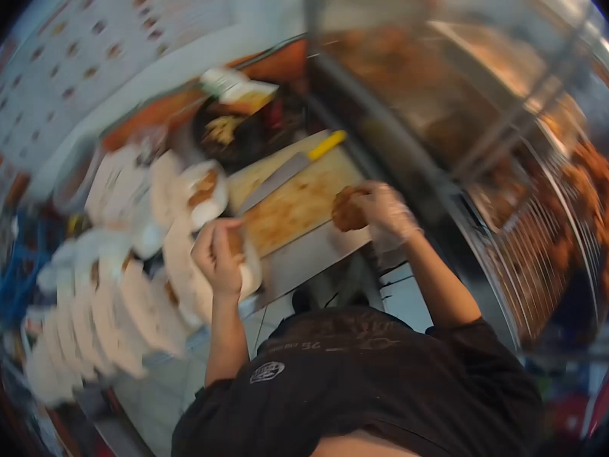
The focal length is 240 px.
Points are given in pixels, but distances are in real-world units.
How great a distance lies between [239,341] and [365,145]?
1.914ft

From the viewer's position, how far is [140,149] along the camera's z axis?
0.542 m

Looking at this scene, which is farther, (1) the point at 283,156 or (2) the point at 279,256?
(1) the point at 283,156

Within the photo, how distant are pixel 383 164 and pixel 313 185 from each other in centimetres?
20.6

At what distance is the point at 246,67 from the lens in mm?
622

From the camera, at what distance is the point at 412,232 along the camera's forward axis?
0.334 metres

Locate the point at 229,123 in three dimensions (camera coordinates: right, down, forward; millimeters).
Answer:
(-225, -314, 625)

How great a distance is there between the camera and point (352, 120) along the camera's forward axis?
63.2 cm

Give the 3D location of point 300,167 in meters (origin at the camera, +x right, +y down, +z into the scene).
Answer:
(-0.010, -0.163, 0.618)

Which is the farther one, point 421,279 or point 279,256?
point 279,256

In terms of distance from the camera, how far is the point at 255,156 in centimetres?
61.3

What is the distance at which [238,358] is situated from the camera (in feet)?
1.036

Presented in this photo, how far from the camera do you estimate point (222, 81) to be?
1.889ft

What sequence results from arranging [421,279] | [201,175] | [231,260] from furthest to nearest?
[201,175] → [421,279] → [231,260]

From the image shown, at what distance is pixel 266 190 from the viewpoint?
23.82 inches

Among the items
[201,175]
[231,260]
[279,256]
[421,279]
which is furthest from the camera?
[201,175]

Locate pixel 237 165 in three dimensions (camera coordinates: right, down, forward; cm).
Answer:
(-18.6, -17.6, 61.6)

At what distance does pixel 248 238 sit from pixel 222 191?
143 mm

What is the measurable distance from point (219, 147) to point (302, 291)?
39.00 inches

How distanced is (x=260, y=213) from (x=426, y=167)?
423 millimetres

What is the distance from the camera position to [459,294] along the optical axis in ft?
0.941

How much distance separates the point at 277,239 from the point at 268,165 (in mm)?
210
